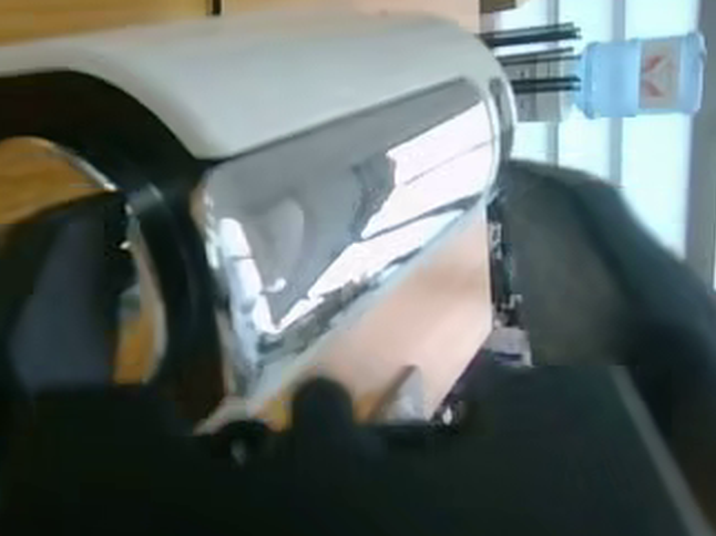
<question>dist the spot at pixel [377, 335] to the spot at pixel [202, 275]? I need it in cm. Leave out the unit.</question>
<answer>59.9</answer>
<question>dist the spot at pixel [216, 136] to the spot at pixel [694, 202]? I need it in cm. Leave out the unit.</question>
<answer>308.3</answer>
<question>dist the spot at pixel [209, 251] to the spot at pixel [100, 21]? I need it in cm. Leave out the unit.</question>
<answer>27.7</answer>
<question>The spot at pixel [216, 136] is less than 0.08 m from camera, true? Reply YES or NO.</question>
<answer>NO</answer>
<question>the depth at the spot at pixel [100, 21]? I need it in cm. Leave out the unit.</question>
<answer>34.5</answer>
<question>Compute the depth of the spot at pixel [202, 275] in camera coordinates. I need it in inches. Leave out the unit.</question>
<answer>5.2</answer>
